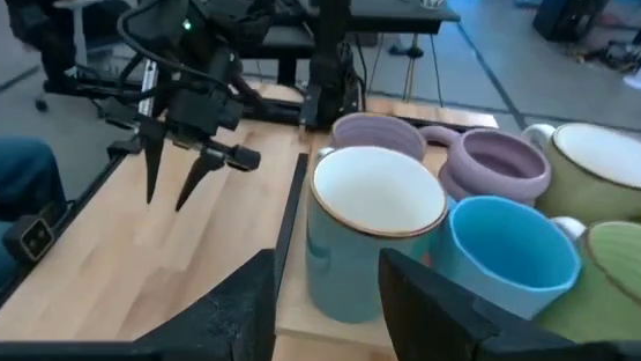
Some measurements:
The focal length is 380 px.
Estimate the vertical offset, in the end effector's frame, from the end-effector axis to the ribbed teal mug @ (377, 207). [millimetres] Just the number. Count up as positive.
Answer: -37
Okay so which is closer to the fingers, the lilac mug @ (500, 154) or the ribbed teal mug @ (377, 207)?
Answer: ribbed teal mug
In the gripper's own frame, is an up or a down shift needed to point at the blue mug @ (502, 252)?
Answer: down
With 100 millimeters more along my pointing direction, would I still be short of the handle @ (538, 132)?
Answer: yep
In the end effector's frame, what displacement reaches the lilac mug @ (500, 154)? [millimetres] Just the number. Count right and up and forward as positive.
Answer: [181, -30, 247]
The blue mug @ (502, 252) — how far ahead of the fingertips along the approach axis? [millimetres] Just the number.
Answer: 180
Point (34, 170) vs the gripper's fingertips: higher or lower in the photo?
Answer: higher
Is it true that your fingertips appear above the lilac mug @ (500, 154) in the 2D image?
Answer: nope
